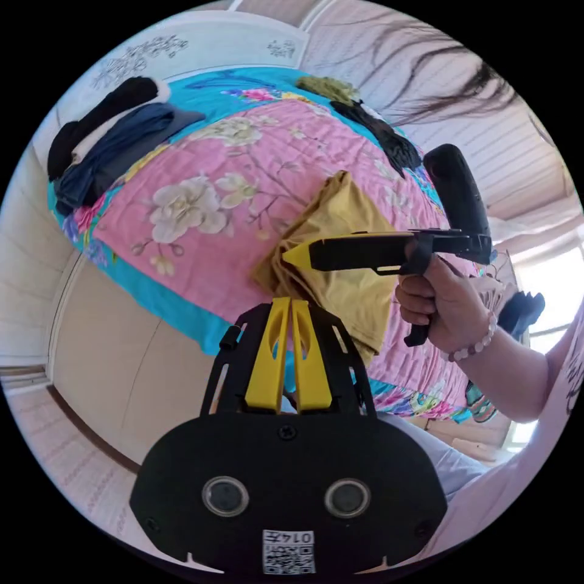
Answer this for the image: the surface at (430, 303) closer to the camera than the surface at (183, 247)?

Yes

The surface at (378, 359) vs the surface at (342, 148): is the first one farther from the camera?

No

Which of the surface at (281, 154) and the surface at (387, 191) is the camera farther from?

Of the surface at (281, 154) and the surface at (387, 191), the one with the larger depth is the surface at (387, 191).

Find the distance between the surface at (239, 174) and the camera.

The surface at (239, 174) is at a depth of 25.4cm.

